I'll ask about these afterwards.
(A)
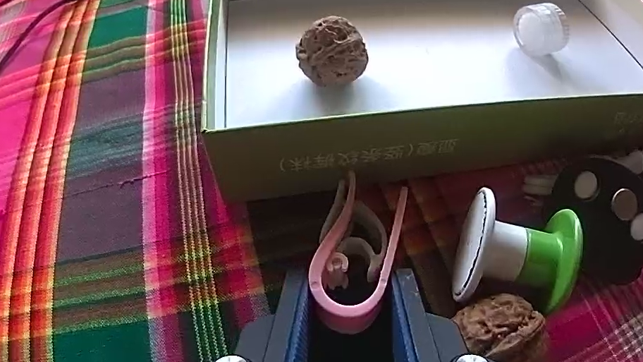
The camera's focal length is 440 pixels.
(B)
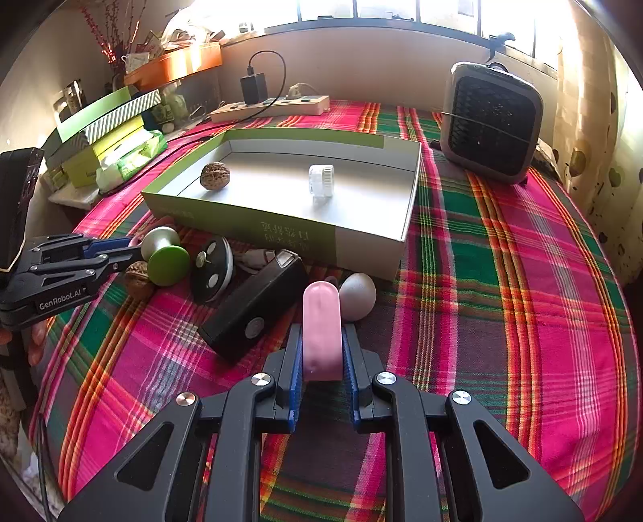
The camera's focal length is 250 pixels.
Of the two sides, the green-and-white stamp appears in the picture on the left.
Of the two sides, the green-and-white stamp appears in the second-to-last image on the right.
